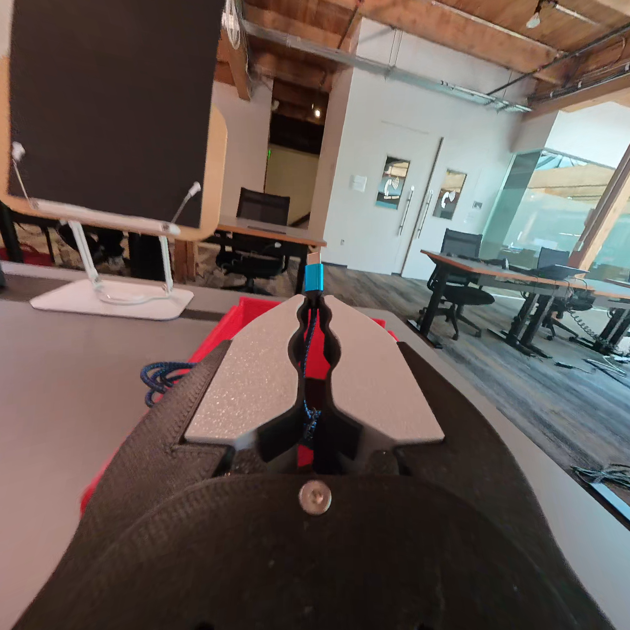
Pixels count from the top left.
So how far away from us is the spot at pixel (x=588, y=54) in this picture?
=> 3454mm
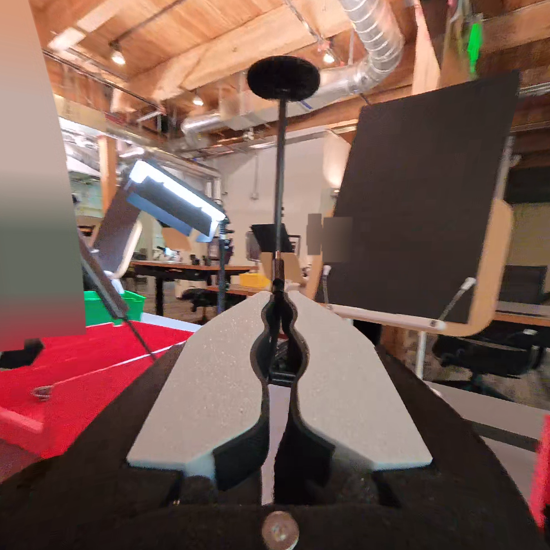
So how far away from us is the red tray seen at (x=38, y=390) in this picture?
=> 504mm
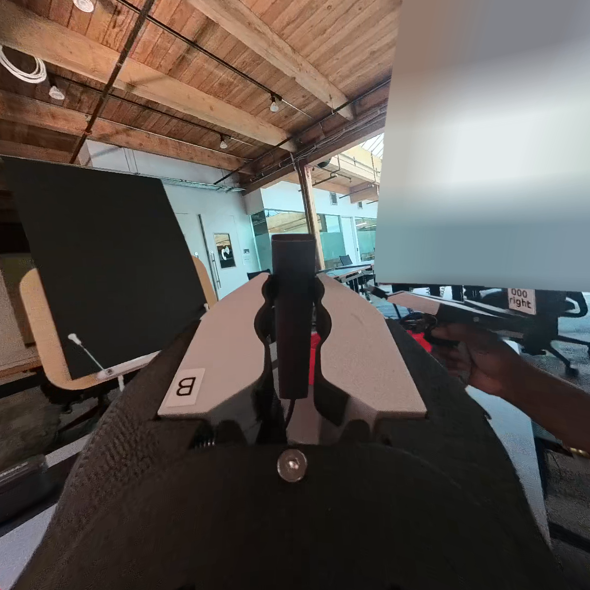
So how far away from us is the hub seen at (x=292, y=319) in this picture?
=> 136mm
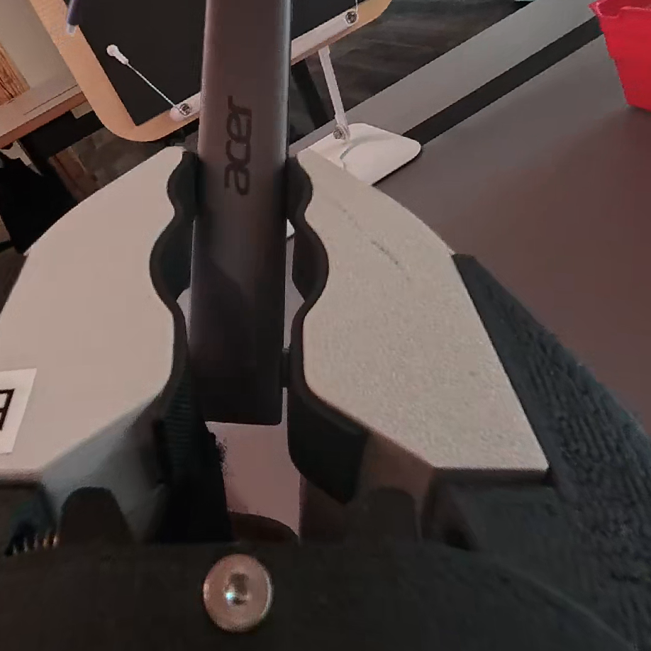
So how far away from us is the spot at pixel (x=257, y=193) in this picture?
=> 125mm
